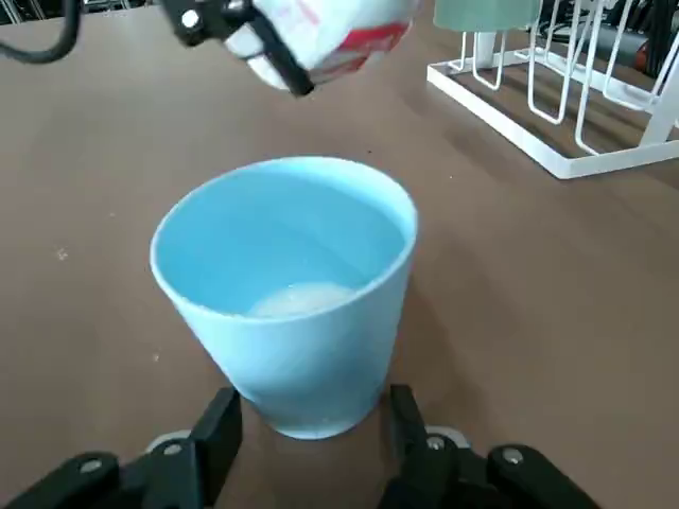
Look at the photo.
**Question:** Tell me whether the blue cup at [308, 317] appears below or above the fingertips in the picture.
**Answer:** Above

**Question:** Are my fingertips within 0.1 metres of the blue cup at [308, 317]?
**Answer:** Yep

